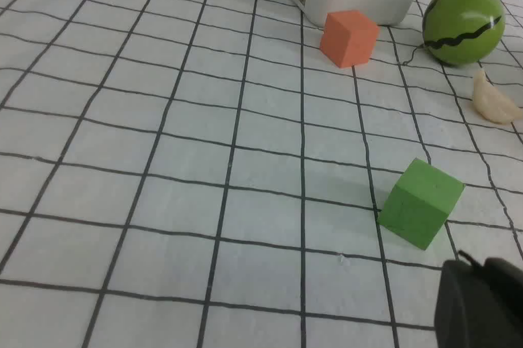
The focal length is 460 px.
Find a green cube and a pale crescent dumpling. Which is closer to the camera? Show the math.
Green cube: at (427, 191), depth ≈ 27.0 cm
Pale crescent dumpling: at (496, 107), depth ≈ 40.3 cm
Comparison: 27.0 < 40.3
Closer: green cube
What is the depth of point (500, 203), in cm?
33.2
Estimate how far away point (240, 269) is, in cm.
24.6
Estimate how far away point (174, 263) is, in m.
0.240
